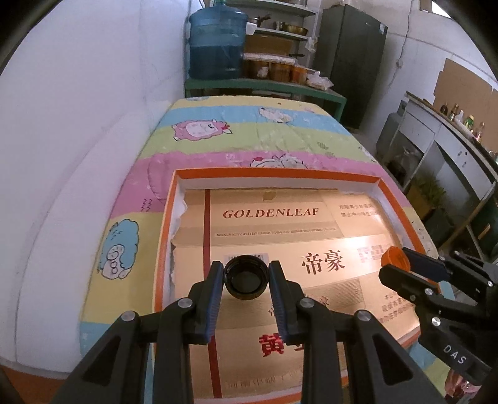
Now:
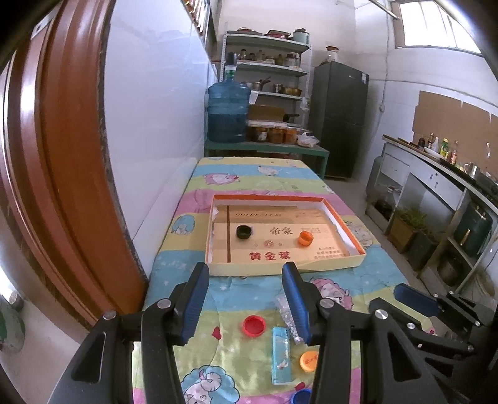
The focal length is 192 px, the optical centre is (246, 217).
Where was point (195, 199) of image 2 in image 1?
[148, 176]
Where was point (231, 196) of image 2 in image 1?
[213, 171]
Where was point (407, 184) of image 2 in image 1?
[429, 152]
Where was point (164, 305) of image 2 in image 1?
on the gripper
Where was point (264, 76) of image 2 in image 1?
[263, 13]
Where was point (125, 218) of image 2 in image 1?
out of view
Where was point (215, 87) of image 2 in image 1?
[200, 13]
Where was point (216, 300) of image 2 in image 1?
out of view
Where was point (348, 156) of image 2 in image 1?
[357, 106]
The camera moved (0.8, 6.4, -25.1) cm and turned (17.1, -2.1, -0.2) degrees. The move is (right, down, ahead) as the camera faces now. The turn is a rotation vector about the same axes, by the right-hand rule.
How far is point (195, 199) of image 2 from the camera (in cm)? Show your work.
Match in image 1: (148, 176)
Lens distortion: too large to triangulate
Estimated depth ≈ 50.7 cm
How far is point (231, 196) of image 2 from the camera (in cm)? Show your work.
Match in image 1: (213, 171)
Lens distortion: small
Corrected for the turn = (213, 171) rotated by (-17.1, 2.1, 0.2) degrees = (221, 229)
Parallax in y = 229 − 196 = 33 px
Pixels from centre = 229 − 217 = 12 px
Depth = (focal length × move down − pixels from centre × move ahead) / parallax = (192 × 6.4 − 12 × (-25.1)) / 33 = (1228.8 − (-301.2)) / 33 = 1530 / 33 = 46.4 cm
